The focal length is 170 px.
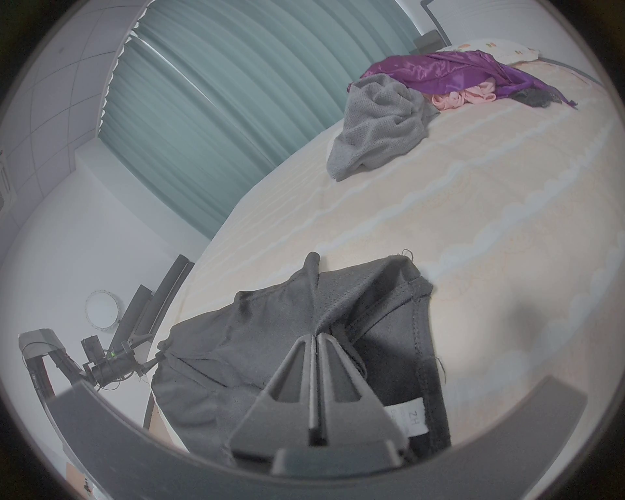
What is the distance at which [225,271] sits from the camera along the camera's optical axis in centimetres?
39.1

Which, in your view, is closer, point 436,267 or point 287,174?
point 436,267

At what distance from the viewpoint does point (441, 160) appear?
14.7 centimetres

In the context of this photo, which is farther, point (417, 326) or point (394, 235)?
point (394, 235)

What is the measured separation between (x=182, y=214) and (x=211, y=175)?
36.56 inches

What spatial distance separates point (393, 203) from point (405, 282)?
0.095 meters

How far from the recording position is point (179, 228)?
2.009 meters

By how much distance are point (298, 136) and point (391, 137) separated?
4.505ft

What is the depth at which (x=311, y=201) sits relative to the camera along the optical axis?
0.302 m

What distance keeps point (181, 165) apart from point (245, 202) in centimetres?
131.7

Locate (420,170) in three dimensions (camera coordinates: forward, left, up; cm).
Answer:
(16.1, -12.3, 9.0)

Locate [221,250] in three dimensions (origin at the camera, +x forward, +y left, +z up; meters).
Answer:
(0.577, 0.335, -0.002)

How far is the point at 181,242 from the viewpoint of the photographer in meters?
1.994

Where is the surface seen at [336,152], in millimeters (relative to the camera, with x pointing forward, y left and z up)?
(271, -42, 173)

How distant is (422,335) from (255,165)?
1.777 metres

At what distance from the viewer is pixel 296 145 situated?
52.63 inches

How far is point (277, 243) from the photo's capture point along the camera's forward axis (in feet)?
0.930

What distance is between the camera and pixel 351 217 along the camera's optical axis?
0.194m

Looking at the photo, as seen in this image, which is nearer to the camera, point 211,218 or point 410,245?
point 410,245

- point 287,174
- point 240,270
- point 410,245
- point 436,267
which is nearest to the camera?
point 436,267

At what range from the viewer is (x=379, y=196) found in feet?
0.602

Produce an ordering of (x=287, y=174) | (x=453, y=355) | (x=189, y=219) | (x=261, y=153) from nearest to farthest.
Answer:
(x=453, y=355), (x=287, y=174), (x=261, y=153), (x=189, y=219)

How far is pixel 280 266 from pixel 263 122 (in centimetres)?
151.5
